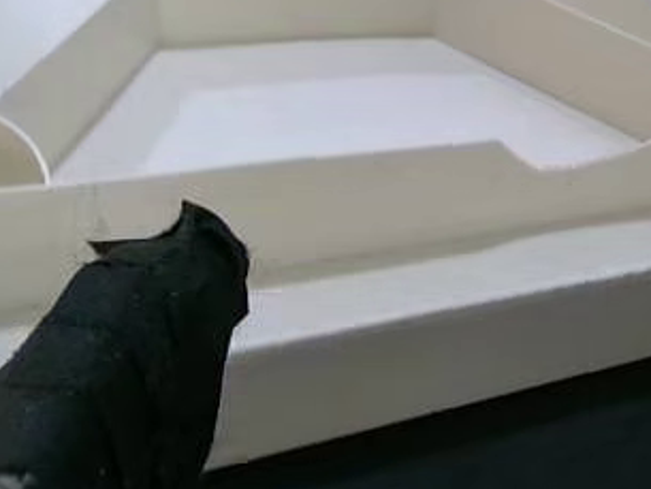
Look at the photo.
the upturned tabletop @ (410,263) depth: 20.0 centimeters
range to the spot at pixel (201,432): 9.1 centimeters
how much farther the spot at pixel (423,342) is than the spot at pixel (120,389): 8.3 centimeters
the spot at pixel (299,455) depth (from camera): 16.6 centimeters
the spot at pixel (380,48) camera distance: 27.2 centimeters
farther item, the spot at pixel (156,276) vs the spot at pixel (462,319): the spot at pixel (462,319)
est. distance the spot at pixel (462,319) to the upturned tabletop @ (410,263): 4.5 centimeters
